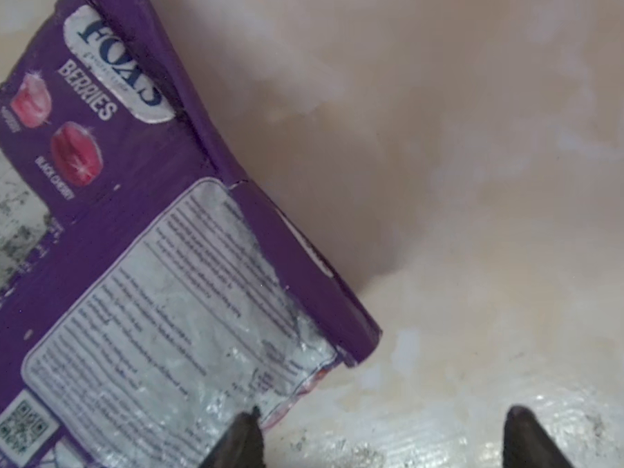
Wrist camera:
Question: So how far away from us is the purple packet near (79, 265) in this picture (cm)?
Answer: 12.7 centimeters

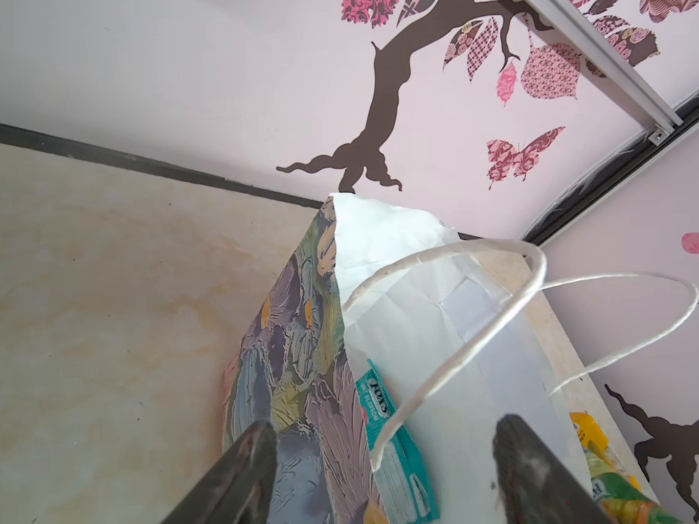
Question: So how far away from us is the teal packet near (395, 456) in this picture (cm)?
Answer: 28.6 centimeters

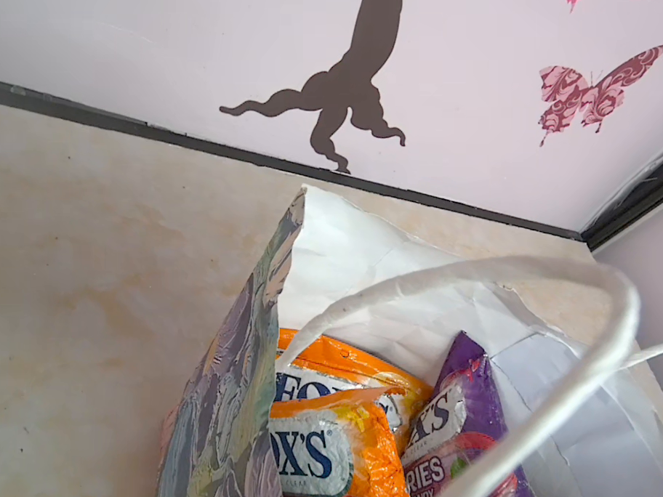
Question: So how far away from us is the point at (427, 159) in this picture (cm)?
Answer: 70.8 centimeters

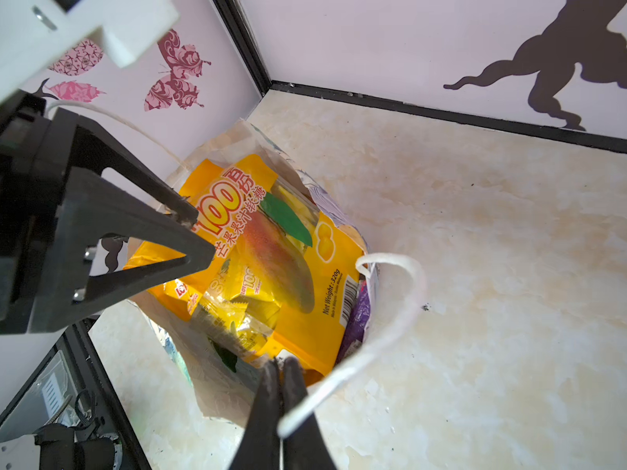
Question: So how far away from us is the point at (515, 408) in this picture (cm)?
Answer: 31.6 centimeters

